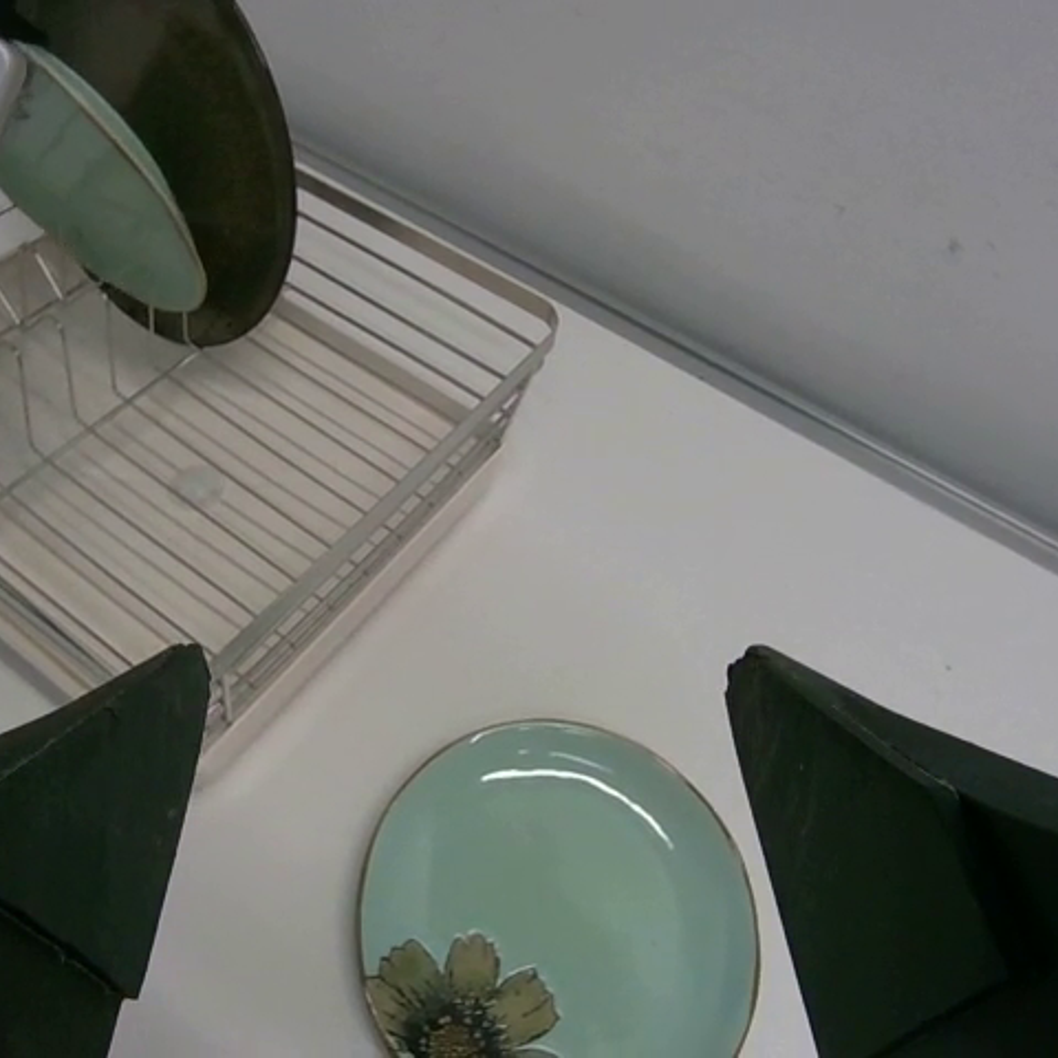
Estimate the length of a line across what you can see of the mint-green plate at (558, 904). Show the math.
Actual size ≈ 19.4 cm
Edge pixels: (362, 889), (748, 889)
Size in the image = 748 − 362 = 386 px
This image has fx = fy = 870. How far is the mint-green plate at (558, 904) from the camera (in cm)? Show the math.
Distance from the camera = focal length × actual size ÷ size in the image = 870 × 19.4 ÷ 386 = 43.7 cm
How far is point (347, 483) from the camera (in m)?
0.558
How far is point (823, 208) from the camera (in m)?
0.612
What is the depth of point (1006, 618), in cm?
56.2
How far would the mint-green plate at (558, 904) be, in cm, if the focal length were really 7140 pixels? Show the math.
Distance from the camera = focal length × actual size ÷ size in the image = 7140 × 19.4 ÷ 386 = 358.8 cm
